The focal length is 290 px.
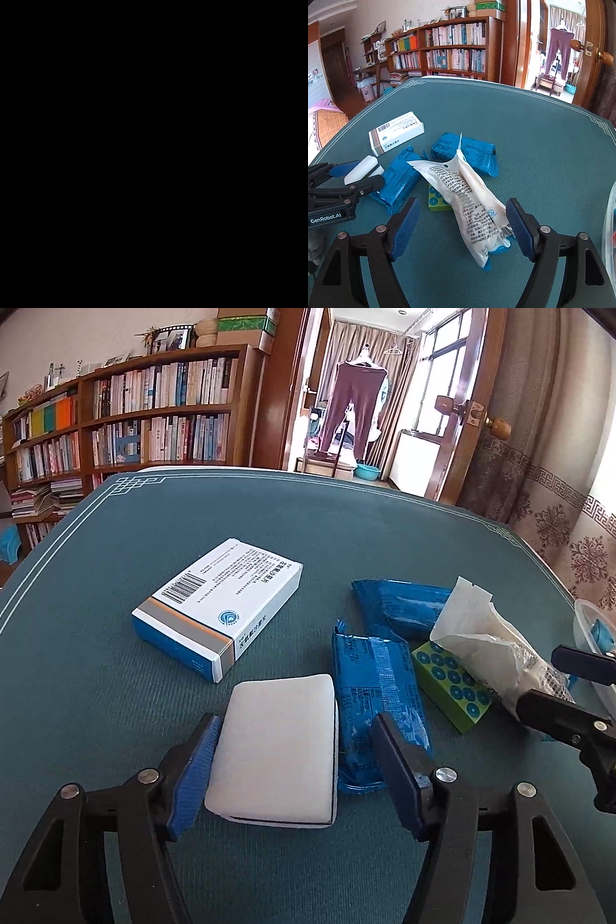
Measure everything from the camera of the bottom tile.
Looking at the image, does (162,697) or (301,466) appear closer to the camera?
(162,697)

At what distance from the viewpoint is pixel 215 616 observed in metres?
0.15

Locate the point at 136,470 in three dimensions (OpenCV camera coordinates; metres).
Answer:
(-0.742, -0.665, 1.014)

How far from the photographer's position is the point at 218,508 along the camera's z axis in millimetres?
295

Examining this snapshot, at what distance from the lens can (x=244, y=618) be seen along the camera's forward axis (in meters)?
0.16

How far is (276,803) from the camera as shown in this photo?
82mm

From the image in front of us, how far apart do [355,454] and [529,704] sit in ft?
8.62

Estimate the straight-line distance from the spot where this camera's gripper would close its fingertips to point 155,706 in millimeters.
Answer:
74

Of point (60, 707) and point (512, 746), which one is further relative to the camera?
point (512, 746)

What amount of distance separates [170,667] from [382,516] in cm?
31.1

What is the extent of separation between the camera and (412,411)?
3122 millimetres

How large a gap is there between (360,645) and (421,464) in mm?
3486

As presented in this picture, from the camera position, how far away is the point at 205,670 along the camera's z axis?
0.14 metres

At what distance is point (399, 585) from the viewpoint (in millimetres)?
201

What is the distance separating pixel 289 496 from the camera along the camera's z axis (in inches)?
13.62

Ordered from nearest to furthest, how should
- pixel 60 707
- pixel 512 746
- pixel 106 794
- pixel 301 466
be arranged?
1. pixel 106 794
2. pixel 60 707
3. pixel 512 746
4. pixel 301 466

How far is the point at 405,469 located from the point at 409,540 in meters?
3.64

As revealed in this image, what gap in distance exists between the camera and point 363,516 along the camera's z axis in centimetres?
34.1

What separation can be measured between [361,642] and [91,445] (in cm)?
157.2

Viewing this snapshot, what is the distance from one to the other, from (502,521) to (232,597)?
3.032 ft

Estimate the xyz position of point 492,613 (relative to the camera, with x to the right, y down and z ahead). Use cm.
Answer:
(11.3, -0.4, 15.3)

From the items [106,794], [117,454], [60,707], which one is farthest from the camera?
[117,454]

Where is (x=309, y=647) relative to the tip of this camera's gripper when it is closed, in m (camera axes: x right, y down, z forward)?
(0.005, -0.027, 0.050)

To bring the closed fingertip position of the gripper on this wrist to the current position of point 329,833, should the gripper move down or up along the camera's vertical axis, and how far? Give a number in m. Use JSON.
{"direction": "down", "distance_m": 0.047}

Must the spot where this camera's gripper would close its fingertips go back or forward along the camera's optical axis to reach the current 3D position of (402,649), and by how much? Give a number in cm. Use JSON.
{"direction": "forward", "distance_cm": 3.1}

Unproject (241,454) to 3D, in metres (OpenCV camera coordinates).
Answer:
(-0.266, -0.669, 1.043)

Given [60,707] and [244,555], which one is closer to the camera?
[60,707]
